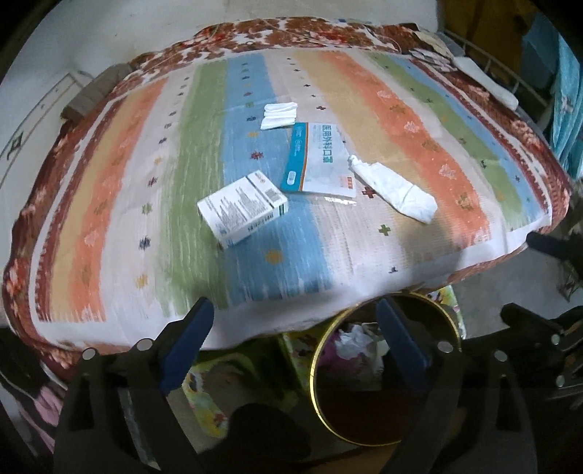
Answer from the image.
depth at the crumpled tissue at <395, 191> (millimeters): 287
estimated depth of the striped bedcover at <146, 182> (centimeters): 32.1
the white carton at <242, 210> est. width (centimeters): 9.7
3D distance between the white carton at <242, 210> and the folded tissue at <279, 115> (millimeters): 227
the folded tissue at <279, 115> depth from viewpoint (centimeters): 37.0
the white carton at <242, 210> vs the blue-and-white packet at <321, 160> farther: blue-and-white packet
